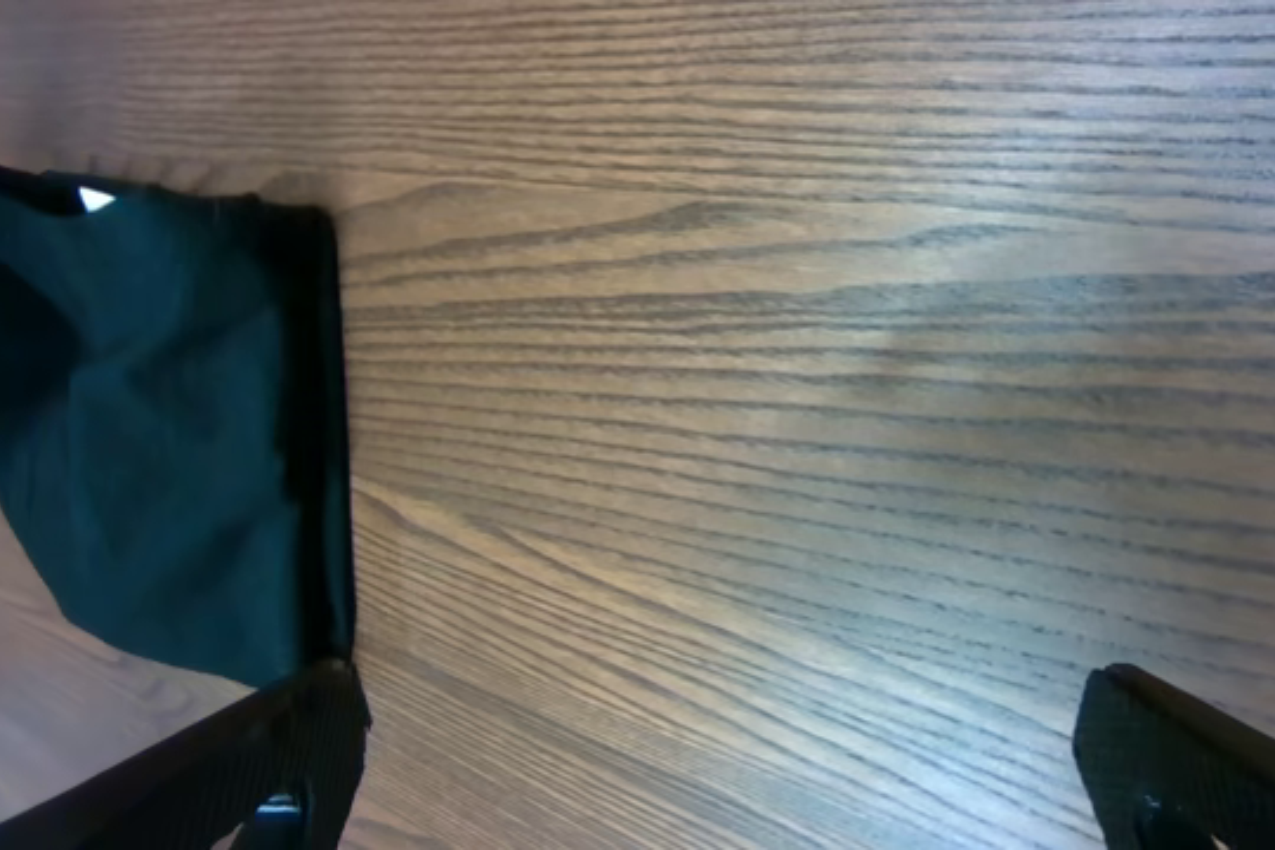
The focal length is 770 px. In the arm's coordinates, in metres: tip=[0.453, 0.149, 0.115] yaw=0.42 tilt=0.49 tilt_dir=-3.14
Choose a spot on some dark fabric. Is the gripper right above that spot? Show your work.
Dark fabric: at (157, 350)
Where the gripper would land: (926, 459)
Error right in the image ≈ -0.344 m
Error up in the image ≈ 0.005 m
Image right, in the arm's axes = (cos(yaw), sin(yaw)) = (cos(0.42), sin(0.42)) = (0.913, 0.408)
Image up, in the arm's axes = (-sin(yaw), cos(yaw)) = (-0.408, 0.913)
Move = error right × image right + error up × image up = -0.344 × (0.913, 0.408) + 0.005 × (-0.408, 0.913) = (-0.316, -0.136) m
Target = tip + move = (0.453, 0.149) + (-0.316, -0.136) = (0.137, 0.013) m
Distance to move = √((-0.316)² + (-0.136)²) = 0.344 m
Lined up (within 0.02 m)? 0.344 ≥ 0.02, so no
